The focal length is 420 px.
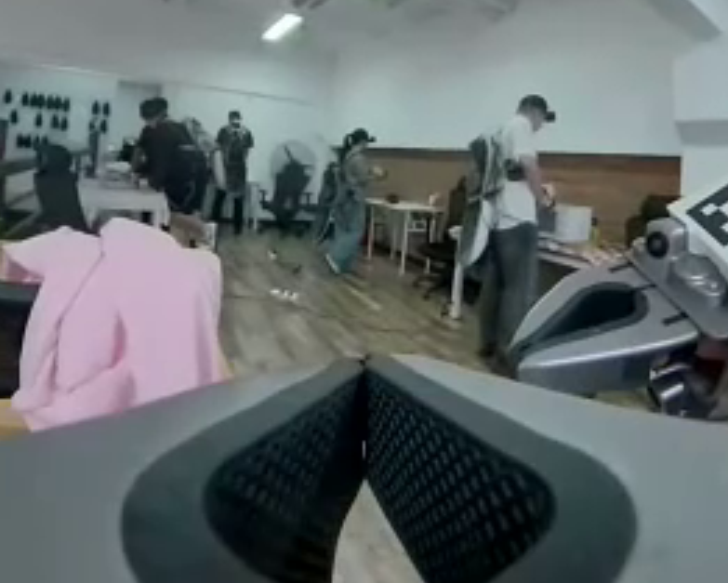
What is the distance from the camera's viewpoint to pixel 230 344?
268.5cm

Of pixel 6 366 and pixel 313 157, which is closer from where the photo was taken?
pixel 6 366

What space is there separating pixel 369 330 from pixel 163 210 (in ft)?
6.15

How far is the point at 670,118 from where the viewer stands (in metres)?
2.19

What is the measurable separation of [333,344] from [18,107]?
5166 mm

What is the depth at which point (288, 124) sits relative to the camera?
5.10 meters

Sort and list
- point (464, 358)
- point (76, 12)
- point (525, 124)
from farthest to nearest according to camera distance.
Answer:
1. point (76, 12)
2. point (464, 358)
3. point (525, 124)

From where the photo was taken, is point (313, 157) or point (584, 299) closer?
point (584, 299)

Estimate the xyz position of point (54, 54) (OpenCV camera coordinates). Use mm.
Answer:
(-3888, -2609, 3936)

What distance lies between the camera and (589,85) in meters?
2.65

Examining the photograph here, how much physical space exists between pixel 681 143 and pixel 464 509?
9.771 ft

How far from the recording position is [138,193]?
10.223ft

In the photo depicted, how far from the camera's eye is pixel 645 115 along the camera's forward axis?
7.658 ft

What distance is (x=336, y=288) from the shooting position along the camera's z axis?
153.88 inches

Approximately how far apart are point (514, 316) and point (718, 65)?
1.91 meters

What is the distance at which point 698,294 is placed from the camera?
0.22 metres

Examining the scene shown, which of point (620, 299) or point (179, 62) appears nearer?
point (620, 299)

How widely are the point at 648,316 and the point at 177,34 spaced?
576.1 cm

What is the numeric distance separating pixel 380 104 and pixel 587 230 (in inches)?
125.67

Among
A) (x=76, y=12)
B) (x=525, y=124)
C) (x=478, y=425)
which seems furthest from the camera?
(x=76, y=12)

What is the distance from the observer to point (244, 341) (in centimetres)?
275.8

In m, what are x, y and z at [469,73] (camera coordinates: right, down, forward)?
(1.061, -2.071, 3.662)

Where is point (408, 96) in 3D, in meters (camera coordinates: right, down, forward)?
(0.522, -2.203, 4.454)
